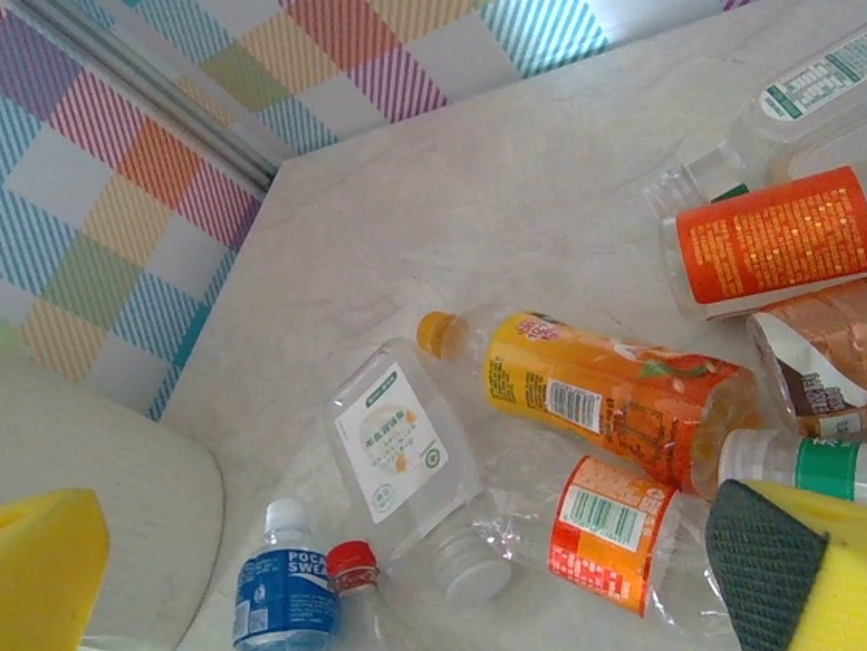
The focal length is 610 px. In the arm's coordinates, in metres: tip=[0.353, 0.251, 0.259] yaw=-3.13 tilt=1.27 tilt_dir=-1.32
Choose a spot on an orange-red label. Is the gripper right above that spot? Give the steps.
Orange-red label: pixel (613, 526)
Going straight down, the gripper lands: below the picture
Offset right in the picture ≈ -0.029 m
Offset up in the picture ≈ 0.057 m
Picture right, in the arm's axes = (cos(yaw), sin(yaw)) = (cos(-3.13), sin(-3.13)) = (-1.000, -0.012)
Picture up, in the arm's axes = (-sin(yaw), cos(yaw)) = (0.012, -1.000)
Move = offset right × picture right + offset up × picture up = -0.029 × (-1.000, -0.012) + 0.057 × (0.012, -1.000) = (0.030, -0.057) m
New position = tip + move = (0.353, 0.251) + (0.030, -0.057) = (0.383, 0.194) m
Distance to move = √(0.030² + (-0.057)²) = 0.064 m
Lined up (within 0.02 m)? 0.064 ≥ 0.02, so no
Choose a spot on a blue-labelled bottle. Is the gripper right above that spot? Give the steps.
Blue-labelled bottle: pixel (285, 595)
Going straight down, the gripper lands: below the picture
Offset right in the picture ≈ -0.234 m
Offset up in the picture ≈ 0.066 m
Picture right, in the arm's axes = (cos(yaw), sin(yaw)) = (cos(-3.13), sin(-3.13)) = (-1.000, -0.012)
Picture up, in the arm's axes = (-sin(yaw), cos(yaw)) = (0.012, -1.000)
Move = offset right × picture right + offset up × picture up = -0.234 × (-1.000, -0.012) + 0.066 × (0.012, -1.000) = (0.235, -0.063) m
New position = tip + move = (0.353, 0.251) + (0.235, -0.063) = (0.588, 0.188) m
Distance to move = √(0.235² + (-0.063)²) = 0.243 m
Lined up (within 0.02 m)? 0.243 ≥ 0.02, so no
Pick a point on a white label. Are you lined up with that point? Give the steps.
White label: pixel (404, 448)
Going straight down, the gripper lands: below the picture
Offset right in the picture ≈ -0.146 m
Offset up in the picture ≈ 0.134 m
Picture right, in the arm's axes = (cos(yaw), sin(yaw)) = (cos(-3.13), sin(-3.13)) = (-1.000, -0.012)
Picture up, in the arm's axes = (-sin(yaw), cos(yaw)) = (0.012, -1.000)
Move = offset right × picture right + offset up × picture up = -0.146 × (-1.000, -0.012) + 0.134 × (0.012, -1.000) = (0.148, -0.132) m
New position = tip + move = (0.353, 0.251) + (0.148, -0.132) = (0.501, 0.119) m
Distance to move = √(0.148² + (-0.132)²) = 0.198 m
Lined up (within 0.02 m)? 0.198 ≥ 0.02, so no
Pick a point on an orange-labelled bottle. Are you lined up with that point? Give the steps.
Orange-labelled bottle: pixel (613, 386)
Going straight down, the gripper lands: below the picture
Offset right in the picture ≈ -0.014 m
Offset up in the picture ≈ 0.118 m
Picture right, in the arm's axes = (cos(yaw), sin(yaw)) = (cos(-3.13), sin(-3.13)) = (-1.000, -0.012)
Picture up, in the arm's axes = (-sin(yaw), cos(yaw)) = (0.012, -1.000)
Move = offset right × picture right + offset up × picture up = -0.014 × (-1.000, -0.012) + 0.118 × (0.012, -1.000) = (0.015, -0.118) m
New position = tip + move = (0.353, 0.251) + (0.015, -0.118) = (0.368, 0.133) m
Distance to move = √(0.015² + (-0.118)²) = 0.119 m
Lined up (within 0.02 m)? 0.119 ≥ 0.02, so no
